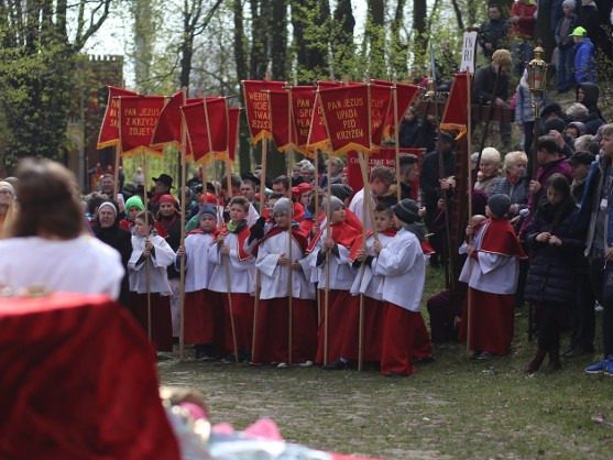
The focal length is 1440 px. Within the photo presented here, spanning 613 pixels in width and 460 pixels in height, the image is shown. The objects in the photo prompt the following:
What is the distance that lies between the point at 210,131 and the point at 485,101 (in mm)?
3555

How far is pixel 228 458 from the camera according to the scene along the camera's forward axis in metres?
6.50

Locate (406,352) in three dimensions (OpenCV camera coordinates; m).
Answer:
(1.07, 1.31, 15.46)

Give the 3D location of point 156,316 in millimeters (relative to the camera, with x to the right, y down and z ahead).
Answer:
(-1896, 1095, 18201)

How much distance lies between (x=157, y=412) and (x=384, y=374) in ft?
30.4

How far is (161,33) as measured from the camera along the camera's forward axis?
47055mm

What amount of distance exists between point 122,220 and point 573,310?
20.0 feet

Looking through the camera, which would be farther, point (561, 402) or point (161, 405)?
point (561, 402)

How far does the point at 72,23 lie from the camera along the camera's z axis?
134 ft

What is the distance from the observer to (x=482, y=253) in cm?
1579

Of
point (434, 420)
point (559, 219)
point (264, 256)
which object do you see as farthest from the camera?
point (264, 256)

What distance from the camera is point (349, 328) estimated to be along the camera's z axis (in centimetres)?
1599

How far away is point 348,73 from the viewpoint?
32.6 m

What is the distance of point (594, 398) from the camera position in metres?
12.5

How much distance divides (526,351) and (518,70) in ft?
37.0

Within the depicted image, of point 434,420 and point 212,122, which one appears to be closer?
point 434,420

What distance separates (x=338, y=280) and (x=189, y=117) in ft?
9.65

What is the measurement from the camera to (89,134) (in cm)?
5308

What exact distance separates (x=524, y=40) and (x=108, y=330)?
68.0 ft

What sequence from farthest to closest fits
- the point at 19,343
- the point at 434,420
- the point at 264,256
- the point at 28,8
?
the point at 28,8
the point at 264,256
the point at 434,420
the point at 19,343

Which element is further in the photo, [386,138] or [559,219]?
[386,138]

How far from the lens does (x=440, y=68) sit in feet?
100

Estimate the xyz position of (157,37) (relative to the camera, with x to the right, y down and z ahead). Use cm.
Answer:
(-491, -635, 4749)
